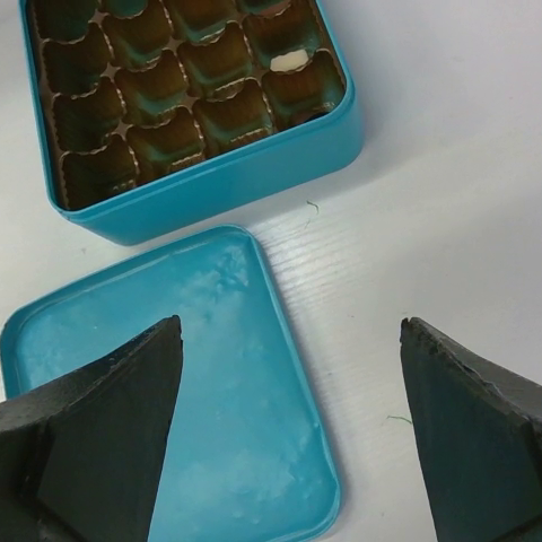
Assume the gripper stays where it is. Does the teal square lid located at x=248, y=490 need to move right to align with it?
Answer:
yes
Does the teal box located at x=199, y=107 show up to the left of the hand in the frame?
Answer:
yes
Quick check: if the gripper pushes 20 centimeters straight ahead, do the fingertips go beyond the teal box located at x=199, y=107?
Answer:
yes
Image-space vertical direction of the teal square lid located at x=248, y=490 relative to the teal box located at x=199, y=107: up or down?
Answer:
down
